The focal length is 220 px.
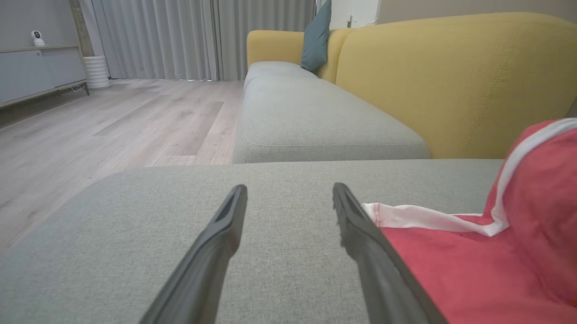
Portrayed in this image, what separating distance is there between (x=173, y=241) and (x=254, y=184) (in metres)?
0.135

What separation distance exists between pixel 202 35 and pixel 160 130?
229.6 centimetres

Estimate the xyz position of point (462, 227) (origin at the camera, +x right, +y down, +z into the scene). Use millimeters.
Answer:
(182, 59, 225)

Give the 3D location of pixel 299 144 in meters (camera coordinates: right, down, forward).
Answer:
(0.029, -0.072, 0.568)

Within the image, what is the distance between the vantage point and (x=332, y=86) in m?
1.208

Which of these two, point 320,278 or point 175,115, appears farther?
point 175,115

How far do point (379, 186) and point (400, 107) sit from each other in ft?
2.061

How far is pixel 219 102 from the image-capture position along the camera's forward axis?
2.223m

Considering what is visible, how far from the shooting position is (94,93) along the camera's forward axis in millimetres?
2330

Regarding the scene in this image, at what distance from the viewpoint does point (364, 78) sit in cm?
110.0

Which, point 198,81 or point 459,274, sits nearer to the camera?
point 459,274

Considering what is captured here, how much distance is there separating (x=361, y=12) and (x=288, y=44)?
901 millimetres

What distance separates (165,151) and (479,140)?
1363 millimetres

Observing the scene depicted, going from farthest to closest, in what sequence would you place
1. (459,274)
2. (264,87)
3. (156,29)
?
(156,29)
(264,87)
(459,274)

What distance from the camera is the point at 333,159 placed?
573 millimetres

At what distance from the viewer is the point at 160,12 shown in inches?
112.49

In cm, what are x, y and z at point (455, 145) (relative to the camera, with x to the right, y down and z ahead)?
(46.7, -7.5, 60.3)

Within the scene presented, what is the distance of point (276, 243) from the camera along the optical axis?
22.9 centimetres

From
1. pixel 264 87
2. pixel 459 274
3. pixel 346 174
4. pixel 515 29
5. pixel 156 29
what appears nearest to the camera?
pixel 459 274

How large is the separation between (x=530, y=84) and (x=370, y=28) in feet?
2.863

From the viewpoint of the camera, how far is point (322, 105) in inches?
30.64

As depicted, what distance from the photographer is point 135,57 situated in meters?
3.077

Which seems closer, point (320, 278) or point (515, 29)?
point (320, 278)
